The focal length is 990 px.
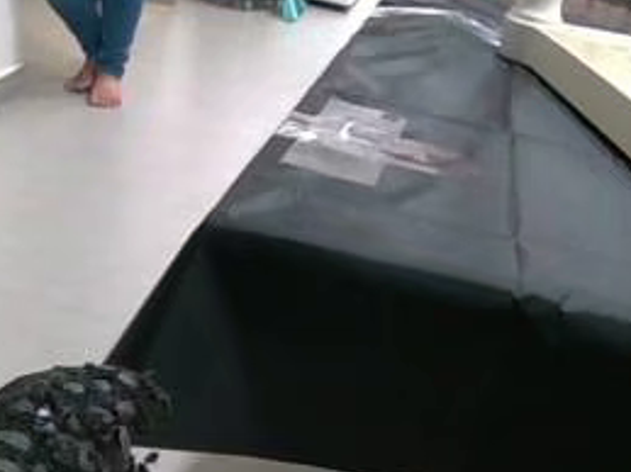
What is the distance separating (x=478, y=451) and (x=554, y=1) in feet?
1.861

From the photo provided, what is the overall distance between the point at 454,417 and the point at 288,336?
0.285 ft

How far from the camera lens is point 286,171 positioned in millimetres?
564

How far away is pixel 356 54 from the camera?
2.769ft

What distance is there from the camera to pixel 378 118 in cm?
69.3

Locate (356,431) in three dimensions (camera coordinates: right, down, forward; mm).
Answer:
(20, 95, 473)

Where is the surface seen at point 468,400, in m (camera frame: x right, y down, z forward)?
(0.072, 0.077, 0.458)

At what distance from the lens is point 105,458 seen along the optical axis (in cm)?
8.6

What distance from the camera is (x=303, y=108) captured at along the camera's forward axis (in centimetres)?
68.1

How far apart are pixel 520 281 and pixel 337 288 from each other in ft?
0.305

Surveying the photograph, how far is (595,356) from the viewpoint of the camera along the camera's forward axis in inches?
17.37

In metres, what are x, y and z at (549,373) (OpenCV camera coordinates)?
(0.107, 0.063, 0.446)

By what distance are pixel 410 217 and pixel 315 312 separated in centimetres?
9.8

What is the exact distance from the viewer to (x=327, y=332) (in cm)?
46.5

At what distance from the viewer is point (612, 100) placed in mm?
734

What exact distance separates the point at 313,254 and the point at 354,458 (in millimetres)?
102

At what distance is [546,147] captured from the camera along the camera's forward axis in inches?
27.41
